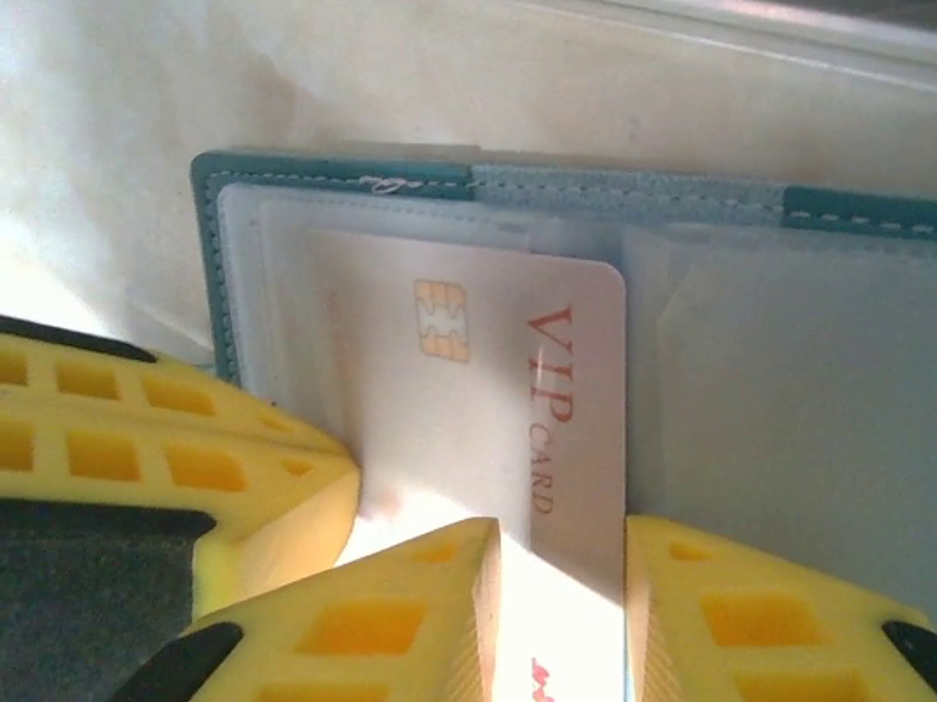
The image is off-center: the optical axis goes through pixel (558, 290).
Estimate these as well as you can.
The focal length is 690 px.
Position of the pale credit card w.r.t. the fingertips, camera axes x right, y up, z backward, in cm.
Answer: (-1.2, 2.6, -0.4)
